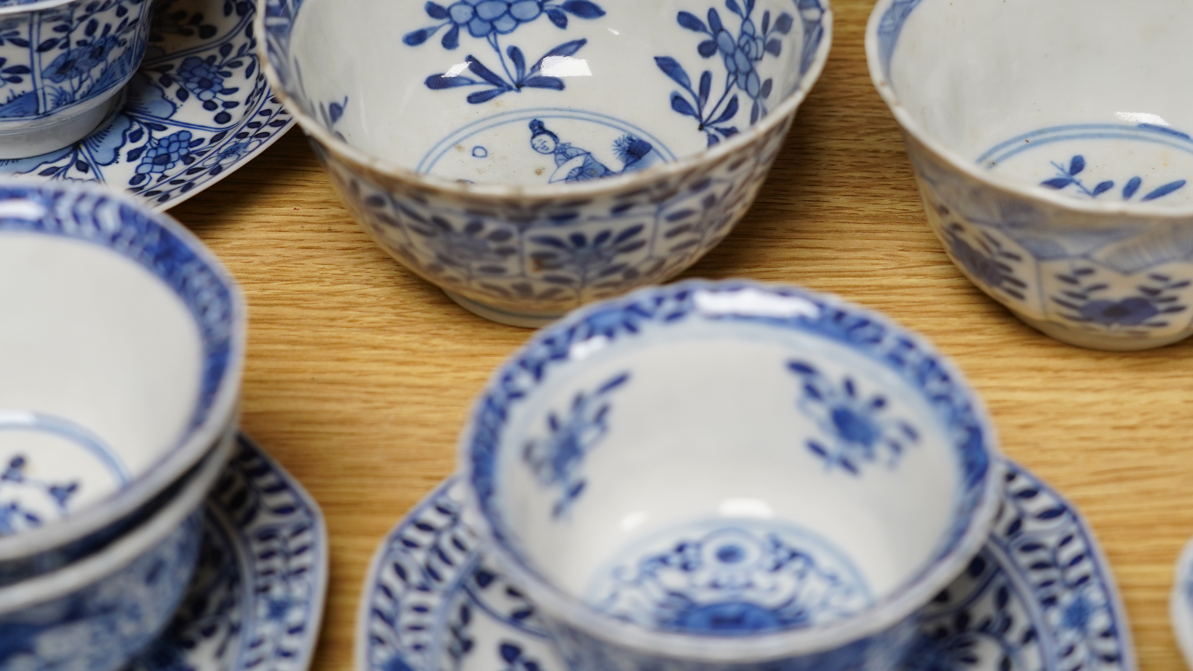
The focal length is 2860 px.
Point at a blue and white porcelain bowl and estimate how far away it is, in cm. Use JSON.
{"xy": [547, 74], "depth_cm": 56.6}
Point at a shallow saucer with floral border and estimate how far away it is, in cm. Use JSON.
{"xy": [136, 147], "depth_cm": 55.6}
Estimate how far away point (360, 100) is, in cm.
54.9
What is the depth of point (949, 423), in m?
0.44
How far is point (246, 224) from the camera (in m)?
0.55
